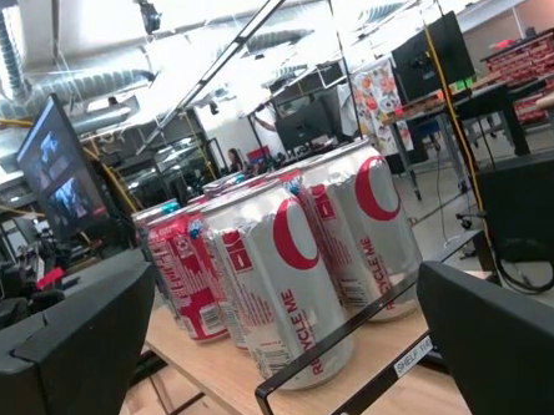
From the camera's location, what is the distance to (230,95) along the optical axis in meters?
5.261

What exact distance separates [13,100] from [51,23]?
3.640 feet

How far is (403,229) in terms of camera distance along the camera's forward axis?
280 mm

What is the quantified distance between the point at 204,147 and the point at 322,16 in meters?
2.309

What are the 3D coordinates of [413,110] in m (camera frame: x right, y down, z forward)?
(1.067, -0.763, 3.237)

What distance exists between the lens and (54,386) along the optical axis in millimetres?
61

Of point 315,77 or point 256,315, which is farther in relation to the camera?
point 315,77

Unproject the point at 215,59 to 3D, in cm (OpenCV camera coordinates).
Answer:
(-78.0, -186.5, 504.4)

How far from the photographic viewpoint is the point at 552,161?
6.761 feet

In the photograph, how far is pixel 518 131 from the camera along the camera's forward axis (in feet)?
8.592

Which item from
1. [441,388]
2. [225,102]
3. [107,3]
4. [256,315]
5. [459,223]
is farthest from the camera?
[225,102]

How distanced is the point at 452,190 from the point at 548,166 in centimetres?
209.7

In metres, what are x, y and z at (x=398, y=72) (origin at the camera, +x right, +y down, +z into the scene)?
(0.922, -1.025, 3.131)

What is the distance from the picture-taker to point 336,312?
249mm

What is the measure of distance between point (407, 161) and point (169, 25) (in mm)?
3192

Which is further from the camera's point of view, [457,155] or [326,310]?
[457,155]

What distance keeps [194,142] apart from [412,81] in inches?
120.81

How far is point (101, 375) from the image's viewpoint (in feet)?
0.248

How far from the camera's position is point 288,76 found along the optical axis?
213.35 inches

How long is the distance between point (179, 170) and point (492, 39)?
3.864 metres

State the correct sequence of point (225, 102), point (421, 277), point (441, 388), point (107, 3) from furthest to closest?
point (225, 102) → point (107, 3) → point (441, 388) → point (421, 277)

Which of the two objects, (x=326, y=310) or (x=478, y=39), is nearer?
(x=326, y=310)

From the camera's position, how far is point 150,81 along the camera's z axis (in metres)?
4.918
